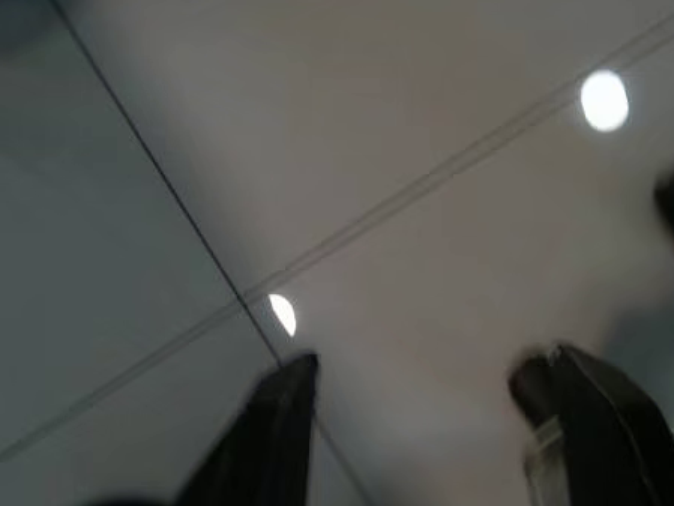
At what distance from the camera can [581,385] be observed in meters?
0.091

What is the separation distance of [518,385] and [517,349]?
0.135ft

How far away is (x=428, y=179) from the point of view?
27.98 inches

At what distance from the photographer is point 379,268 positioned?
72.4cm

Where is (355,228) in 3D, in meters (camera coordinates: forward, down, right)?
(0.730, -0.028, 0.022)

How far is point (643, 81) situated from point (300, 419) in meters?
0.692

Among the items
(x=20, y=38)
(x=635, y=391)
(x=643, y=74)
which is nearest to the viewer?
(x=635, y=391)

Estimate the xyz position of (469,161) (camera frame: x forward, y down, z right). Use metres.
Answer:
(0.701, -0.105, 0.152)

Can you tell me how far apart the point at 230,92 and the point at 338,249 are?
257mm

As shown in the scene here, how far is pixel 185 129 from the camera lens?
0.827 meters

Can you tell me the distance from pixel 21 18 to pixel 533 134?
712 millimetres

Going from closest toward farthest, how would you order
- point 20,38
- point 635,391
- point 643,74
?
1. point 635,391
2. point 643,74
3. point 20,38

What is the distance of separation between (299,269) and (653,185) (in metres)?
0.415

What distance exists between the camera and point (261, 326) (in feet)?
2.525

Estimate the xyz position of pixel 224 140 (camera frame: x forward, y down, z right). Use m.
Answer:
(0.805, -0.143, -0.142)

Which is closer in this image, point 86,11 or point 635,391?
point 635,391

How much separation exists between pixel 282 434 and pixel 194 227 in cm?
70.6

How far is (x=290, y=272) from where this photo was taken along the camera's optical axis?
29.63 inches

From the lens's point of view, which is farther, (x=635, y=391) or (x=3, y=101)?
(x=3, y=101)

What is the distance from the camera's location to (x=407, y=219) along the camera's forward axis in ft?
2.355

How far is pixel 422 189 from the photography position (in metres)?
0.713

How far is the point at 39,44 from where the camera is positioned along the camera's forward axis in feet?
2.911

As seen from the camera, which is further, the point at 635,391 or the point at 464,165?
the point at 464,165
